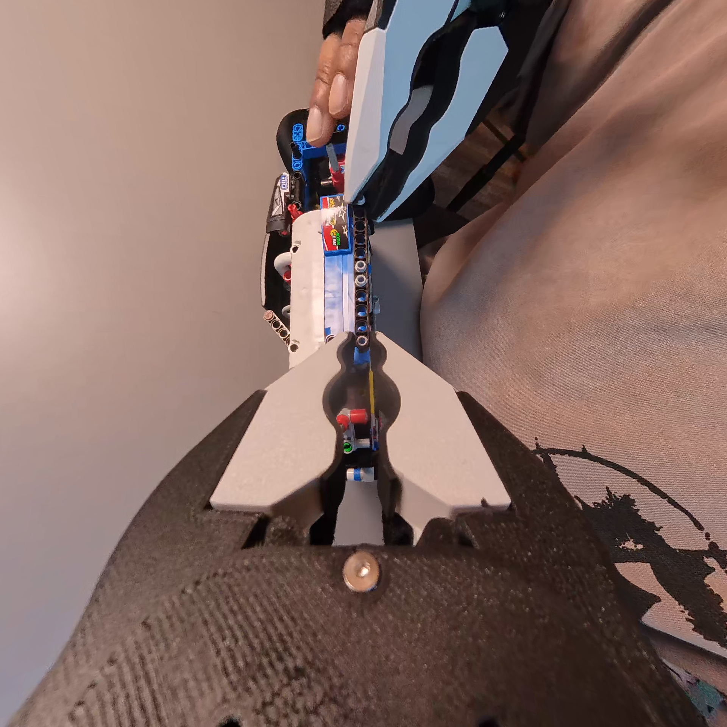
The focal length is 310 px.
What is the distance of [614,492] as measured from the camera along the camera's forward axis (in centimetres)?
18.6

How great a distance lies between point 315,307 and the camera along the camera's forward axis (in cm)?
16.6

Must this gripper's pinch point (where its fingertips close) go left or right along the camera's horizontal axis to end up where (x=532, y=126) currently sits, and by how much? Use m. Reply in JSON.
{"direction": "right", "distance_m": 0.183}

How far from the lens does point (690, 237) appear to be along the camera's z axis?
17.5 cm

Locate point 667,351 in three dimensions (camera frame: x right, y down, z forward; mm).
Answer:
(174, -7, 174)

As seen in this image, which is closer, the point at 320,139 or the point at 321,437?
the point at 321,437

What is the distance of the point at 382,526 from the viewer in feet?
0.801

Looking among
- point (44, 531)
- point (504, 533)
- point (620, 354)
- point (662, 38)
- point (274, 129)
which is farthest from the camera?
point (274, 129)

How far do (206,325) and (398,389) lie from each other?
0.186 metres

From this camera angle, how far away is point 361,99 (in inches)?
5.36

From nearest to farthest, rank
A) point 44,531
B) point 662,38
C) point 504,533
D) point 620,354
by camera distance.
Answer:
point 504,533
point 44,531
point 620,354
point 662,38

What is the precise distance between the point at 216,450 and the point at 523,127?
1.525ft

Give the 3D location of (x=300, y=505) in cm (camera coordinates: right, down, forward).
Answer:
(-1.4, 3.1, 6.7)

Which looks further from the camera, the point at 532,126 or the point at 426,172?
the point at 532,126

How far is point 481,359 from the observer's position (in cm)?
26.3

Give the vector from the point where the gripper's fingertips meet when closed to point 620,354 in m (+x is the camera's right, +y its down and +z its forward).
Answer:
(0.160, 0.009, 0.038)

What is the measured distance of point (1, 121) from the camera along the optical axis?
7.92 inches

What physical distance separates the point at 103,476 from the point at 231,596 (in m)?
0.186

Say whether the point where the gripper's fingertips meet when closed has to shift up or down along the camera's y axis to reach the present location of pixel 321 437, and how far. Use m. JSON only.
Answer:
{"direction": "down", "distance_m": 0.034}

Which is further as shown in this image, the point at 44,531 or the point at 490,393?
the point at 490,393

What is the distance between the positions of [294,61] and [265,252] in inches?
12.38

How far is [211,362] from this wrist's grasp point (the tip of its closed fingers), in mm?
130

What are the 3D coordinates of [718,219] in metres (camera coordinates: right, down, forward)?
(0.195, -0.079, 0.168)

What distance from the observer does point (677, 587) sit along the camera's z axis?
0.166m

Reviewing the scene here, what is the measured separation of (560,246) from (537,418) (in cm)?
13.2

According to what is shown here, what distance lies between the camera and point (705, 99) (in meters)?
0.190

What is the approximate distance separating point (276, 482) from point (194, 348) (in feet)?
0.606
